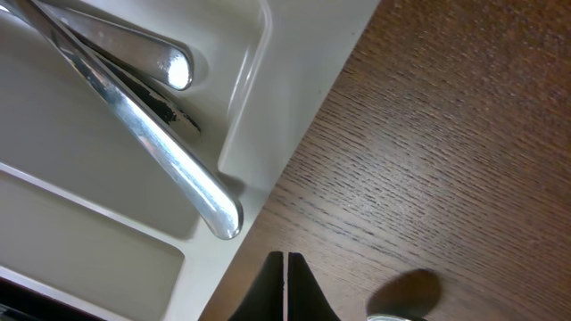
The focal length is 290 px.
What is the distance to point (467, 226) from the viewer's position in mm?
141

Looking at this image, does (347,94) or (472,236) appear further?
(472,236)

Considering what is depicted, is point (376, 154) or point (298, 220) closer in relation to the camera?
point (376, 154)

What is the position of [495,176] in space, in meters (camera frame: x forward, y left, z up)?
(0.123, -0.091, -0.008)

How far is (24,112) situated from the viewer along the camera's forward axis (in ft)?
0.411

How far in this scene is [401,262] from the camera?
0.168 meters

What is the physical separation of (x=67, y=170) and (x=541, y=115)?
0.603 feet

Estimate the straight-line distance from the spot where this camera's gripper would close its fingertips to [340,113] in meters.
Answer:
0.065

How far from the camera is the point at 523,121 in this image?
0.107 metres

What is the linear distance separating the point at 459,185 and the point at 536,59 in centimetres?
5.6

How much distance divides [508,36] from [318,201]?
0.335 ft

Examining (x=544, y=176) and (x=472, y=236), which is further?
(x=472, y=236)

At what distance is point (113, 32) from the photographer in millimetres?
117

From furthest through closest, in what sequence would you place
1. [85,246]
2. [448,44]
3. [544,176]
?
1. [85,246]
2. [544,176]
3. [448,44]

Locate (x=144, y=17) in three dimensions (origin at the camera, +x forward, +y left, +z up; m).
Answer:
(0.112, 0.054, 0.056)

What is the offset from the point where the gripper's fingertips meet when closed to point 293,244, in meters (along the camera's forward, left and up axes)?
(0.085, -0.007, -0.018)

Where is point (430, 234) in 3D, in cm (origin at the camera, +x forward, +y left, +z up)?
(15.0, -7.7, -4.0)

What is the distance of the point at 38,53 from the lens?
13.3 centimetres

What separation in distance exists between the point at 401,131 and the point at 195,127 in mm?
90

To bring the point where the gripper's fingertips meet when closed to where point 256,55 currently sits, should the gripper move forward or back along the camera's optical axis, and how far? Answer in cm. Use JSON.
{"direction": "back", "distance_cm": 3.0}

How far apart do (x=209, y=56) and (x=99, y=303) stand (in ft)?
0.532

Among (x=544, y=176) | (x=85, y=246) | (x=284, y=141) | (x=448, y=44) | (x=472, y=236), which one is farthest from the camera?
(x=85, y=246)

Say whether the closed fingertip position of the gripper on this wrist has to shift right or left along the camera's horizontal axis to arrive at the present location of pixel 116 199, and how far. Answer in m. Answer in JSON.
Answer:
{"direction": "left", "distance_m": 0.067}

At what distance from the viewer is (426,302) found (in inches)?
7.31

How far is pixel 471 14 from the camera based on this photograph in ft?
0.300

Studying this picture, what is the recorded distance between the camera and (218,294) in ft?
0.795

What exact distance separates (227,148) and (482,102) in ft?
0.310
